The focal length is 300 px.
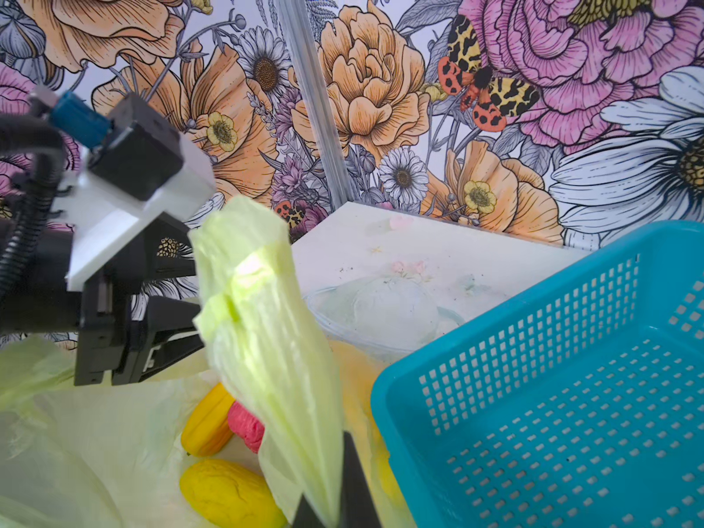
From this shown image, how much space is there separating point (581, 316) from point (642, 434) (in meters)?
0.103

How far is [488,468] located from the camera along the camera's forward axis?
0.275m

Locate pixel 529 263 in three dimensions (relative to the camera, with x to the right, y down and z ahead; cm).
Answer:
(26.4, 0.1, 45.8)

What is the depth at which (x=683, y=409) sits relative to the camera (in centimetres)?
27.8

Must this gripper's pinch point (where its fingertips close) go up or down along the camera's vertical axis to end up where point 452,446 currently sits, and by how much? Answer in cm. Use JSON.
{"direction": "down", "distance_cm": 11.7}

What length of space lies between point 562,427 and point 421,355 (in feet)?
0.516

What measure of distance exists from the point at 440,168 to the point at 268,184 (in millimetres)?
363

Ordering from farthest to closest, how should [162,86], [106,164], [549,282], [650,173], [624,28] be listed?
[162,86] > [650,173] > [624,28] > [549,282] > [106,164]

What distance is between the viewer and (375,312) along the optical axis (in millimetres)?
461

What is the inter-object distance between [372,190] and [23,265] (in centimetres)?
66.5

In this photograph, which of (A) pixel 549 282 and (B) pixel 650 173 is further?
(B) pixel 650 173

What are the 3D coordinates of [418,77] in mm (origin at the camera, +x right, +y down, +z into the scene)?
(108, -288, 513)

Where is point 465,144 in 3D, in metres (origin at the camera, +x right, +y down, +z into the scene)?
(0.189, -0.186, 0.519)

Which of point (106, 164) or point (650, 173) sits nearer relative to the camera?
point (106, 164)

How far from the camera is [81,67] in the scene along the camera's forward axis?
0.413 m

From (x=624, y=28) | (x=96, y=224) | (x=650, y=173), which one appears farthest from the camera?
(x=650, y=173)

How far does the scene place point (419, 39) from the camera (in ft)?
1.580

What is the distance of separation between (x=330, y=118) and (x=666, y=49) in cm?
53.2

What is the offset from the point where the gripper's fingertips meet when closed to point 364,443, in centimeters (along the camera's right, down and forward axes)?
(1.7, 8.3, 14.6)

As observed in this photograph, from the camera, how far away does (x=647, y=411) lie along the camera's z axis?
0.282 m

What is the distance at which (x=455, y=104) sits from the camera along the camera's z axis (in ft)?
1.620

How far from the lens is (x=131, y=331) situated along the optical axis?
16.5 centimetres

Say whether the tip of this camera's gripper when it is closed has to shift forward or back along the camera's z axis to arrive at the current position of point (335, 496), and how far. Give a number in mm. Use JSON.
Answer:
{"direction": "back", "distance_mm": 28}

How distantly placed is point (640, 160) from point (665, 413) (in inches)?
10.54

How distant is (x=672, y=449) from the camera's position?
25.8 centimetres

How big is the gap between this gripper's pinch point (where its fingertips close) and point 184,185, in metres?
0.129

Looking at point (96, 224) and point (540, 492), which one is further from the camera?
point (540, 492)
